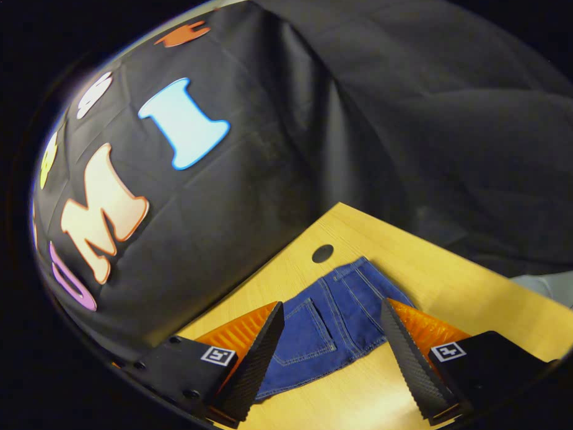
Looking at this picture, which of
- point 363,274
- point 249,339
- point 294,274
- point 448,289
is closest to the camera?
point 249,339

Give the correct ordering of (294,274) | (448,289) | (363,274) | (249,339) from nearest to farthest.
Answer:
1. (249,339)
2. (448,289)
3. (363,274)
4. (294,274)

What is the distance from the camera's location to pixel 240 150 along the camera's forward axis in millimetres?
319

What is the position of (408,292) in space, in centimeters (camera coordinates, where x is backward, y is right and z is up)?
(-21.9, 16.4, -12.4)

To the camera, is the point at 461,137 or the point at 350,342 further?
the point at 461,137

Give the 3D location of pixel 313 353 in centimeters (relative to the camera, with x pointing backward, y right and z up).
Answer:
(-22.3, 2.5, -22.9)

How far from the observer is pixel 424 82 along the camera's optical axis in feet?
0.896

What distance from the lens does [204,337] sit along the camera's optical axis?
8.6 centimetres

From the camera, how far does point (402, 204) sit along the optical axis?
20.77 inches

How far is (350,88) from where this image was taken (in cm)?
38.1

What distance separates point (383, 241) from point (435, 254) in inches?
4.33

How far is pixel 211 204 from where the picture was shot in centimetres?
33.5

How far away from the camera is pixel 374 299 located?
0.801 ft

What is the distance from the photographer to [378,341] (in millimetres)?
184

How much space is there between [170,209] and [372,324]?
37.2 centimetres

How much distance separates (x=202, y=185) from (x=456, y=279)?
41.8 centimetres

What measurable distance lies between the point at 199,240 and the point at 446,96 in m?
0.626

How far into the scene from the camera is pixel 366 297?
25.7 cm

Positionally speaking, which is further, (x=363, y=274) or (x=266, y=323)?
(x=363, y=274)

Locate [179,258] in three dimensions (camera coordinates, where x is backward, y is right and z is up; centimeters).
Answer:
(-34.8, -21.8, -9.3)

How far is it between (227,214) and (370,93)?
1.536ft

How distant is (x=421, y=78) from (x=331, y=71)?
216mm

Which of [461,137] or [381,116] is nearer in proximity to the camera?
[461,137]
